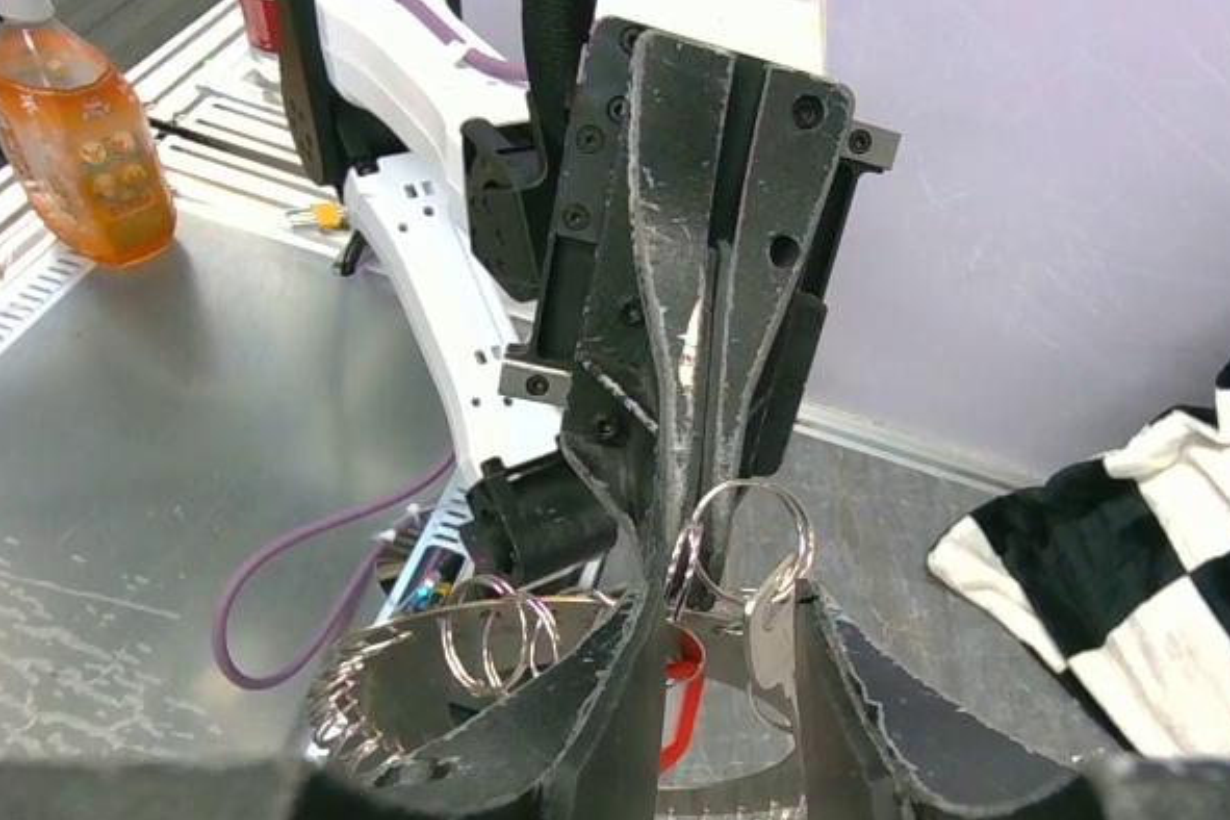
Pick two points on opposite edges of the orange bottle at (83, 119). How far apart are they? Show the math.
Physical size ≈ 9.9 cm
Edges: (9, 157), (134, 95)
Apparent size = √((134 - 9)² + (157 - 95)²) = 140 px
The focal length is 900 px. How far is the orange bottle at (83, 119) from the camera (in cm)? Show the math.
Distance from the camera = focal length × physical size / apparent size = 900 × 9.9 / 140 = 63.6 cm
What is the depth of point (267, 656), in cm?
57.0
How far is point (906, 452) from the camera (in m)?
0.82
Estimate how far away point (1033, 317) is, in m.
0.75
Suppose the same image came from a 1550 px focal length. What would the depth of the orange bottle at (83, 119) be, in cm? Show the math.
Distance from the camera = focal length × physical size / apparent size = 1550 × 9.9 / 140 = 109.6 cm
